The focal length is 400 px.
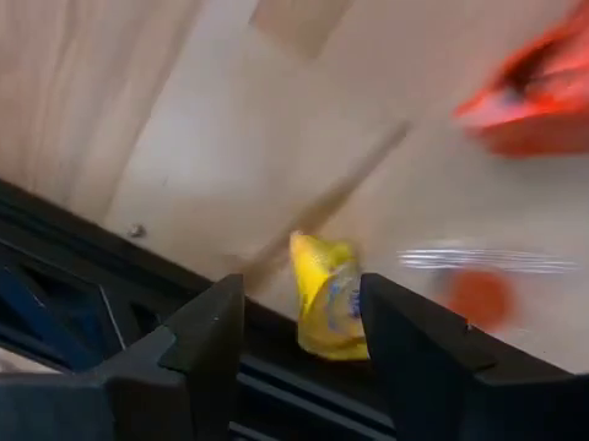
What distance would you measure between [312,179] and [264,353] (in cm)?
6.2

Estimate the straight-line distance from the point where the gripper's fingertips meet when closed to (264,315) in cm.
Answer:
4.8

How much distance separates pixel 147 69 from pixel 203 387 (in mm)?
81

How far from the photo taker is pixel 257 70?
3.87 inches

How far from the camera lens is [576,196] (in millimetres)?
110

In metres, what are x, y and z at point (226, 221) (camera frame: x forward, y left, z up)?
(0.134, 0.023, 0.000)

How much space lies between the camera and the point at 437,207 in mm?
119

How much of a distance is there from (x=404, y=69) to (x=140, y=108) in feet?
0.23

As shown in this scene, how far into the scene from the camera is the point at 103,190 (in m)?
0.13

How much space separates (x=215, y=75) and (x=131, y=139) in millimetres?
35

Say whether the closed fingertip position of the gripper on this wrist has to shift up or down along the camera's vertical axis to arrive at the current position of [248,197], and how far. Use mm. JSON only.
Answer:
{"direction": "up", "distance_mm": 27}

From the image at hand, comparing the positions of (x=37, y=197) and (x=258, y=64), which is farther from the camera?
(x=37, y=197)

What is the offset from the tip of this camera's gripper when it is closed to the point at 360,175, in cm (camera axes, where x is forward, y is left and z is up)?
(0.5, -1.5, 3.3)

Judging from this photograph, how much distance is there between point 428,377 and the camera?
0.235ft

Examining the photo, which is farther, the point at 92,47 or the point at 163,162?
the point at 163,162

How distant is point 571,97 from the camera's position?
0.08 metres

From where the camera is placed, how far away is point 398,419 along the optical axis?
85 millimetres

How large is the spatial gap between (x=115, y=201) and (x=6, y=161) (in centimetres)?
3.9

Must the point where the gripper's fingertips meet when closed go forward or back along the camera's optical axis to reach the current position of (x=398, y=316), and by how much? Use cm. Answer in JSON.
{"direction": "back", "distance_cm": 2.7}

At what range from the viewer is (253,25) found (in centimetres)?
9.1

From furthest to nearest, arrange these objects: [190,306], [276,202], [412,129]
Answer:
[276,202] → [412,129] → [190,306]

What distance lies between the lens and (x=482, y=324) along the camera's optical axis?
0.491 feet

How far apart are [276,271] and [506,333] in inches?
3.51

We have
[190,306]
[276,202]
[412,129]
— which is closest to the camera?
[190,306]

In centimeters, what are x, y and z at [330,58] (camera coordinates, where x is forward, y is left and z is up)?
(9.4, -0.8, 3.8)

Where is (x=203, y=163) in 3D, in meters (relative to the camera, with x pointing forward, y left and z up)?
(0.119, 0.028, 0.017)

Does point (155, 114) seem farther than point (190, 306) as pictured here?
Yes
